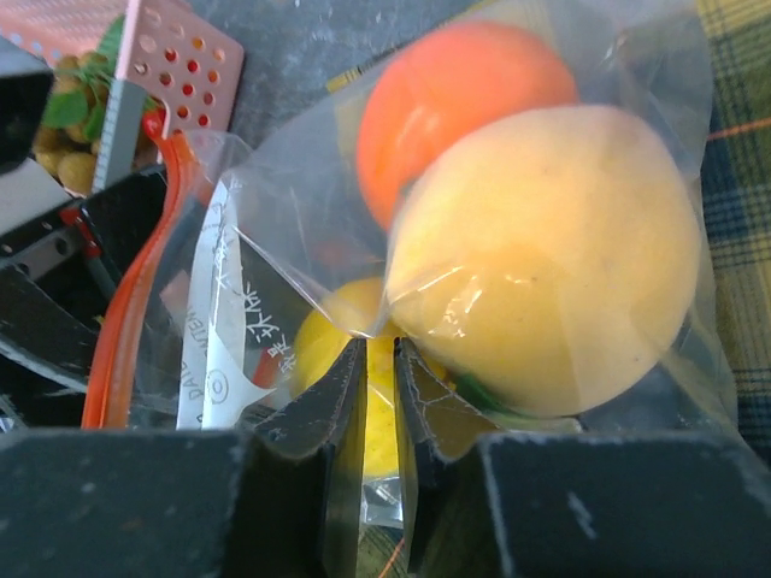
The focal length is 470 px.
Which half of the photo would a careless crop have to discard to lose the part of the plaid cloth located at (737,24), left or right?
right
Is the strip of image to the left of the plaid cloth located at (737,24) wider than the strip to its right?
yes
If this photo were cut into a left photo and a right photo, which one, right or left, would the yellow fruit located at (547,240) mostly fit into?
right
